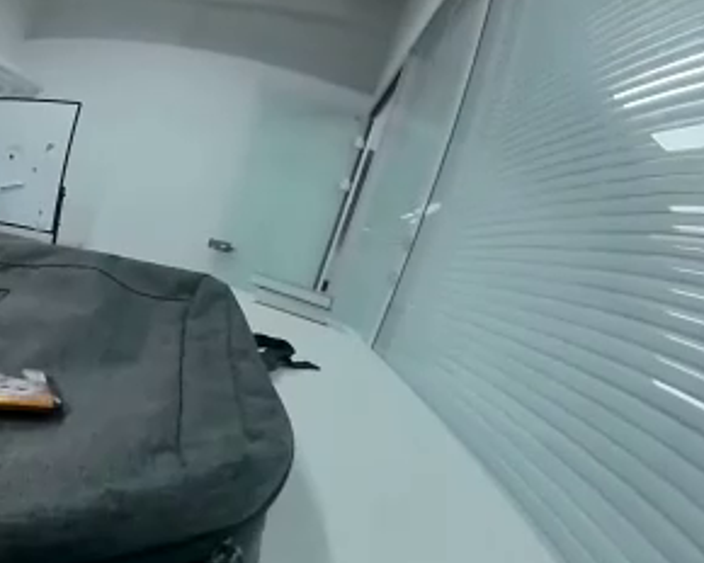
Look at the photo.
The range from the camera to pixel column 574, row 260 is 469 mm.
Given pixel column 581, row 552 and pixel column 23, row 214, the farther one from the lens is pixel column 23, row 214.
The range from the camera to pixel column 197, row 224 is 2882 mm.
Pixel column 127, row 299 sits 320 mm from the camera.
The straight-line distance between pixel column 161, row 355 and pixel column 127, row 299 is 97 mm.
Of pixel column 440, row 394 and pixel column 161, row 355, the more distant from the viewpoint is pixel column 440, row 394.
